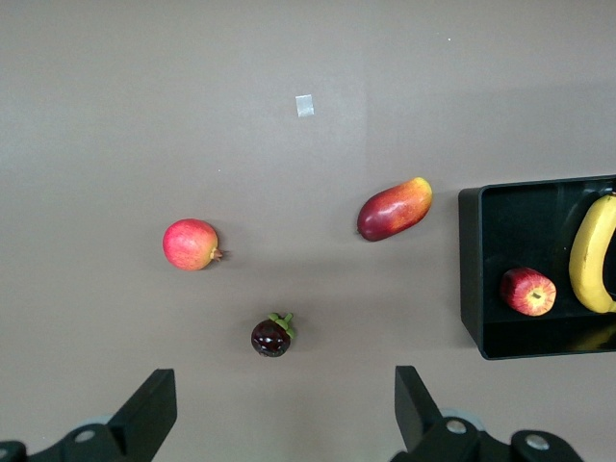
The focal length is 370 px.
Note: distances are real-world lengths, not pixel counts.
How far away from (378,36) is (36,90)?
0.521 metres

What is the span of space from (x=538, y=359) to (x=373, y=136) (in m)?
0.462

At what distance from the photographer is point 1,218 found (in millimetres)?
595

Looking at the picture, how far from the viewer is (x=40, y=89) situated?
0.561 m

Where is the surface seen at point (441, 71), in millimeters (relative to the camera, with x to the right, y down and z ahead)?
(192, -240, 545)

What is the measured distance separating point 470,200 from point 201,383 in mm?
523

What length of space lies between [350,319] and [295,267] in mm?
126

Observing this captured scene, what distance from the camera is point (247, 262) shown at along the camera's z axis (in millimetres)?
598

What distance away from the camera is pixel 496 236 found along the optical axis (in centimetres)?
58.5

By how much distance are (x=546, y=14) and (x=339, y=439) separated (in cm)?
74.0

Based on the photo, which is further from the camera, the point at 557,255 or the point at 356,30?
the point at 557,255

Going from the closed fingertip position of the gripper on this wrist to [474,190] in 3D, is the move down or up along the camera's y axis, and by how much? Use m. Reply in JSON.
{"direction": "up", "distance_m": 0.123}

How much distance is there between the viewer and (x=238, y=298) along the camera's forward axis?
1.998 ft

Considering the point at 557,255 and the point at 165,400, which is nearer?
the point at 165,400

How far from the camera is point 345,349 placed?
0.620m

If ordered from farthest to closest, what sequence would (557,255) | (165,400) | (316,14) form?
1. (557,255)
2. (316,14)
3. (165,400)

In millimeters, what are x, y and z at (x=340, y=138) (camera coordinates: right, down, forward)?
(44, -147, 564)

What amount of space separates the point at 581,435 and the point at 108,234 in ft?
2.839

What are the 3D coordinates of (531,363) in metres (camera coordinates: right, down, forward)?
(0.370, 0.215, 0.620)

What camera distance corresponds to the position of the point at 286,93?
55.5cm

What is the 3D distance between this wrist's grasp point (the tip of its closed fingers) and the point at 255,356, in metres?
0.490

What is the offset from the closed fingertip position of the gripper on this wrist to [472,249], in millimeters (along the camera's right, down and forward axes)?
(238, -42, 362)

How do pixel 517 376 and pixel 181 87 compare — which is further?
pixel 517 376

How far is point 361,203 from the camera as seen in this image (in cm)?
57.9

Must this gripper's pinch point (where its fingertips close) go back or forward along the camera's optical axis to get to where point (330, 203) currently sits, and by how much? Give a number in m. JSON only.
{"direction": "forward", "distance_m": 0.416}

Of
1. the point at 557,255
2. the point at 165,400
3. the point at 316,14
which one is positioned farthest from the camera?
the point at 557,255

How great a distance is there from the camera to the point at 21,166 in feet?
1.905
